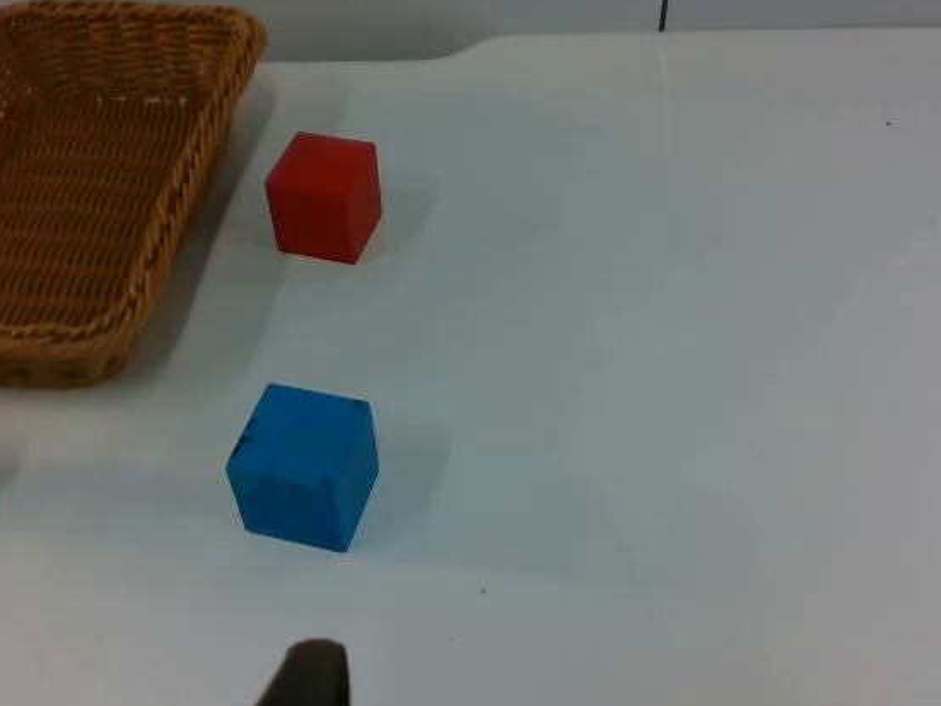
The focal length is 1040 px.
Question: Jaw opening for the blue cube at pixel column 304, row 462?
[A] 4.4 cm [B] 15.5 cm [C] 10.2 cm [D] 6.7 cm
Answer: [D]

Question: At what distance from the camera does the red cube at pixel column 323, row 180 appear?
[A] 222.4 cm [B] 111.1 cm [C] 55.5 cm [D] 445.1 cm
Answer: [C]

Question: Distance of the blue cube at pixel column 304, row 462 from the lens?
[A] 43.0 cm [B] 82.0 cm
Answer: [A]

